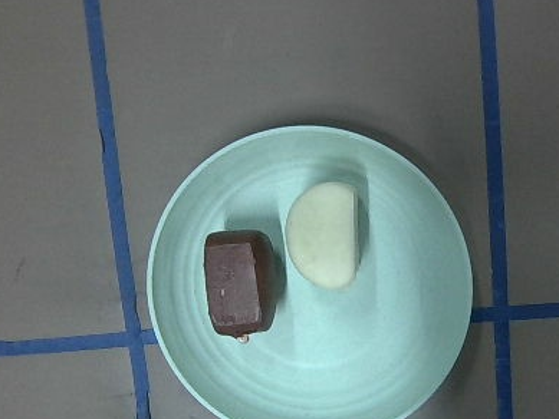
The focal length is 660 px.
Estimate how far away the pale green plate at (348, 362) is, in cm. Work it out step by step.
Physical size ≈ 19.9 cm
Edges: (148, 285), (472, 285)
Size in the image = 472 − 148 = 324 px
Depth = focal length × physical size ÷ size in the image = 660 × 19.9 ÷ 324 = 40.5 cm
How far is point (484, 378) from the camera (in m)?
0.44
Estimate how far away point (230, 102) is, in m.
0.42
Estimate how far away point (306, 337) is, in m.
0.43
